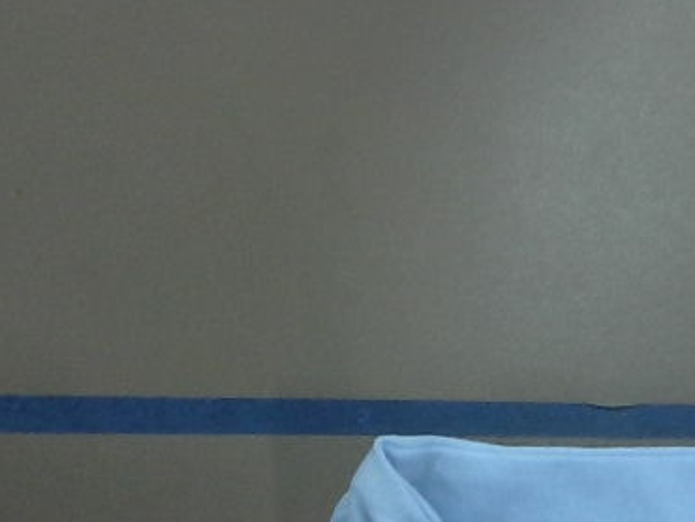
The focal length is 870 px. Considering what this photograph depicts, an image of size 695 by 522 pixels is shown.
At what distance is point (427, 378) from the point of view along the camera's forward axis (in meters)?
0.243

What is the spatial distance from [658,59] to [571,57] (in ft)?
0.103

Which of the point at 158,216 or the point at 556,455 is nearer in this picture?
the point at 556,455

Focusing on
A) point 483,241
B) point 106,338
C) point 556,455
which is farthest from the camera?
point 483,241

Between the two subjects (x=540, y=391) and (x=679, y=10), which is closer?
(x=540, y=391)

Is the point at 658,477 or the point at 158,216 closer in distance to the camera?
the point at 658,477

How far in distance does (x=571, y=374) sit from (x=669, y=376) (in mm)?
29

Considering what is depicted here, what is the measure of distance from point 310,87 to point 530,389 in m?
0.119

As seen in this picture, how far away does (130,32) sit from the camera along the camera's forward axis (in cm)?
28.7

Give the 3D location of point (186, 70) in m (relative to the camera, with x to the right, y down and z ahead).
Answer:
(-0.050, -0.060, 0.282)

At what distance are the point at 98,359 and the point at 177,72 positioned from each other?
96mm

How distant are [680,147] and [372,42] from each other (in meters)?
0.108

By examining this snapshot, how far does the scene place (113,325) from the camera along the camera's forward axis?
244mm

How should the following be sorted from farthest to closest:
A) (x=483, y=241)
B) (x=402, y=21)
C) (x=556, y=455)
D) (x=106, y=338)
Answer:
(x=402, y=21) → (x=483, y=241) → (x=106, y=338) → (x=556, y=455)

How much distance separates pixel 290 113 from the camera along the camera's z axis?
27.8cm

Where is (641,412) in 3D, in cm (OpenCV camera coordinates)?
(8.3, 4.3, 24.2)

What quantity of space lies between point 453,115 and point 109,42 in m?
0.112

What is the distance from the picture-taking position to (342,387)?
0.789ft

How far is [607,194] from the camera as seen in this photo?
0.896ft

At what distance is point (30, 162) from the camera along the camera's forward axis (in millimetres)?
265

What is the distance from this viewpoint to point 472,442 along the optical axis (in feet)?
0.732

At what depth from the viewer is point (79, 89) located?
0.908ft

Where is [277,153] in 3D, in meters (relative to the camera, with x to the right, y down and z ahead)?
(-0.021, -0.033, 0.272)
